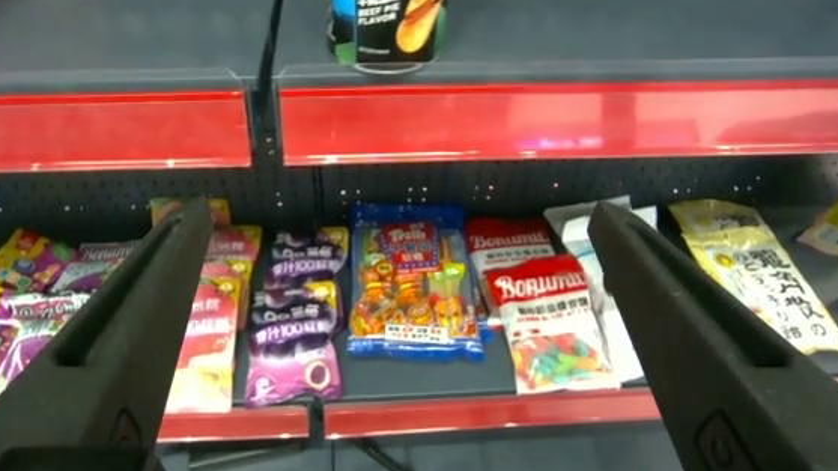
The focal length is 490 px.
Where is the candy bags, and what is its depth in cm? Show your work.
Position in the image: (411, 285)
Edge pixels: (352, 280), (471, 282)
Span in the image = √((471 − 352)² + (282 − 280)²) = 119 px
Physical span ≈ 15.1 cm
Depth = focal length × physical span ÷ span in the image = 490 × 15.1 ÷ 119 = 62.2 cm
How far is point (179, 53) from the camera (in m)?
0.269
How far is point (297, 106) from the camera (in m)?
0.250
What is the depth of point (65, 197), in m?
0.684
